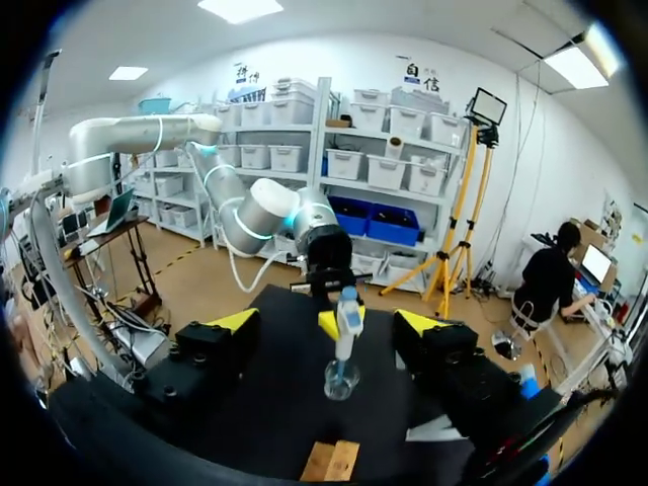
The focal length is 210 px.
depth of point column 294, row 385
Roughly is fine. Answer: approximately 15 in
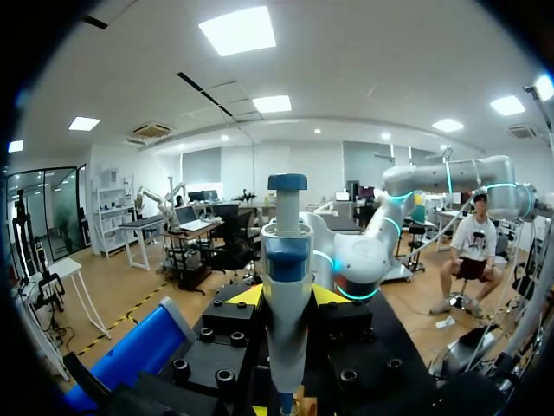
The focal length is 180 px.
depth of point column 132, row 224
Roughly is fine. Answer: approximately 91 in
